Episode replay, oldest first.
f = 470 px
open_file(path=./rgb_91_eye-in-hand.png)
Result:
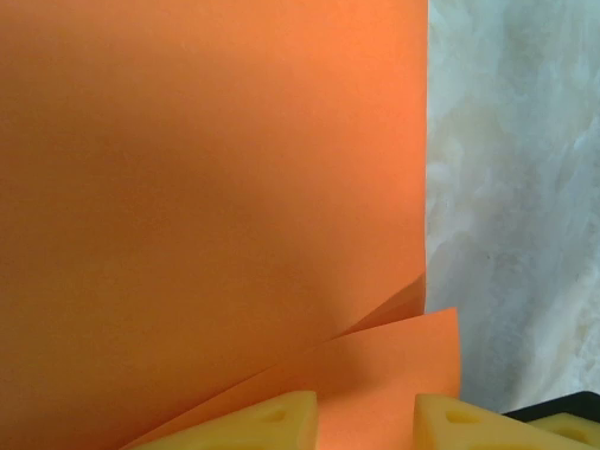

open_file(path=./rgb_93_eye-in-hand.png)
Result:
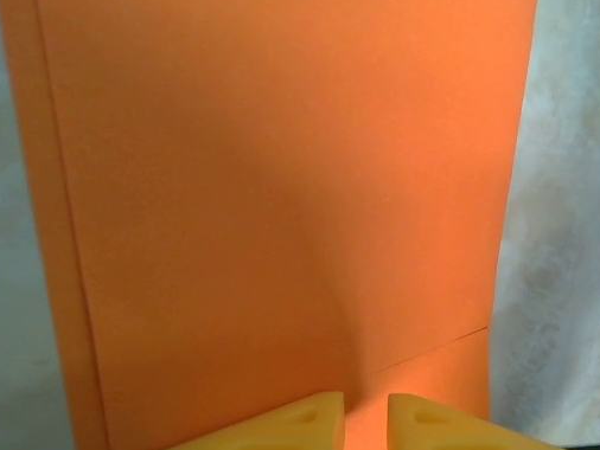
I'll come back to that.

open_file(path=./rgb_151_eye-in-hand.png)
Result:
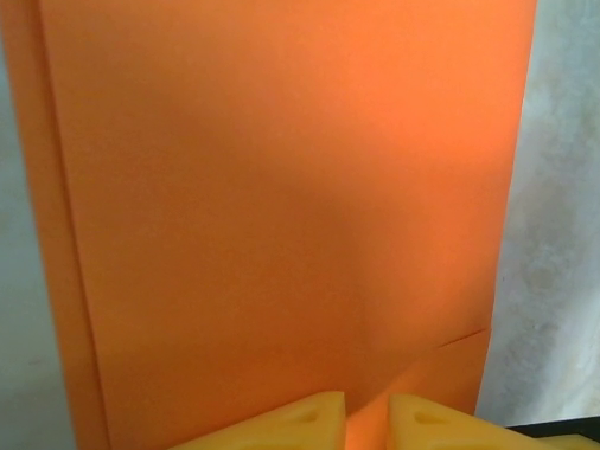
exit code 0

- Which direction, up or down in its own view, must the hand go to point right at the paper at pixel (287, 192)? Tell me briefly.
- Up in the wrist-cam view.
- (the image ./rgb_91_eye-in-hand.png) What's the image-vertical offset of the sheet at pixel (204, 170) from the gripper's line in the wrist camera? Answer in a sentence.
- Move 51 millimeters up.
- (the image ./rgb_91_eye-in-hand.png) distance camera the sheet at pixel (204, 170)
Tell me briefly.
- 73 millimeters or so.
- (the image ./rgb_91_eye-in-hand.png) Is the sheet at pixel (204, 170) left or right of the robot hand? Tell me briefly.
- My answer: left.
